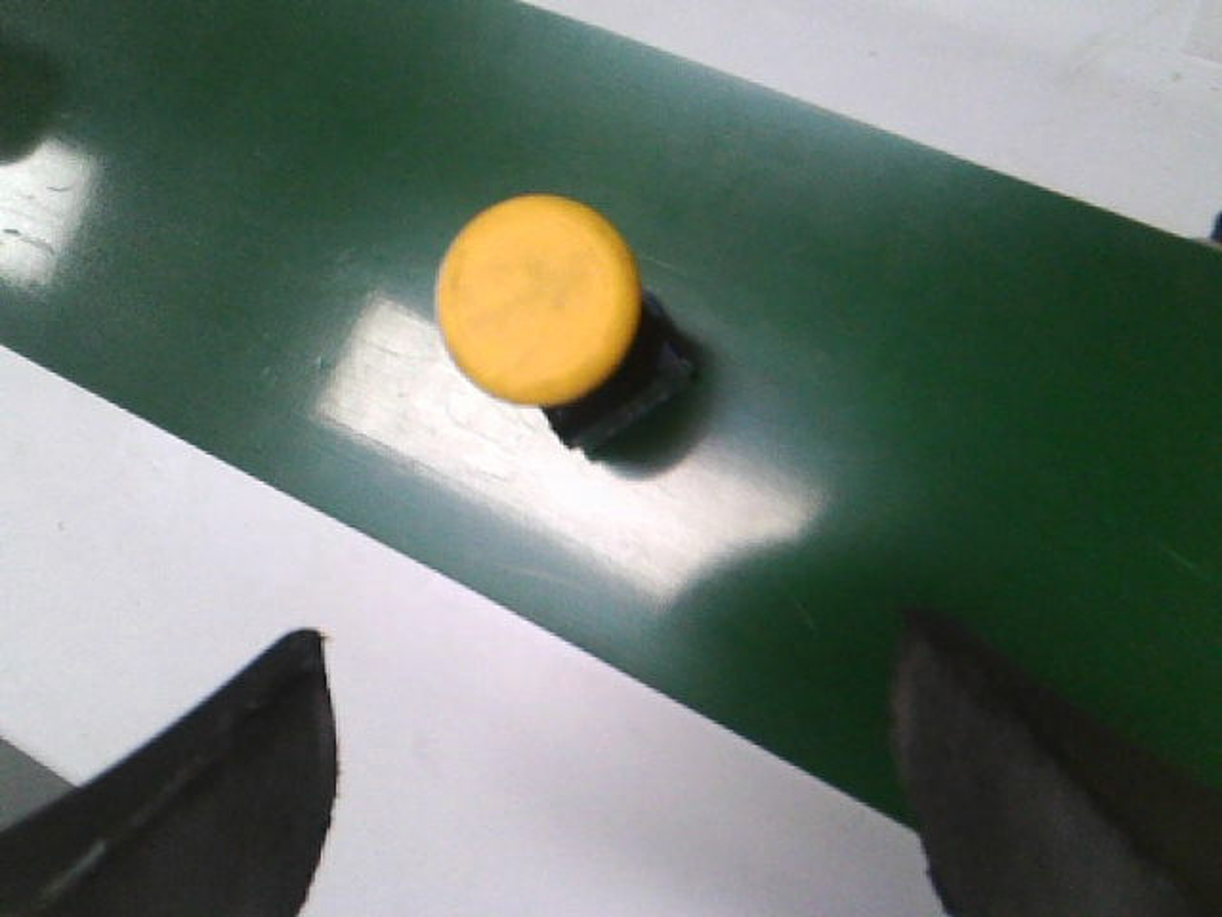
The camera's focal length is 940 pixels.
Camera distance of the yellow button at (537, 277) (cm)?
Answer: About 15.4 cm
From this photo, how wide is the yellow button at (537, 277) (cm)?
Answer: About 3.4 cm
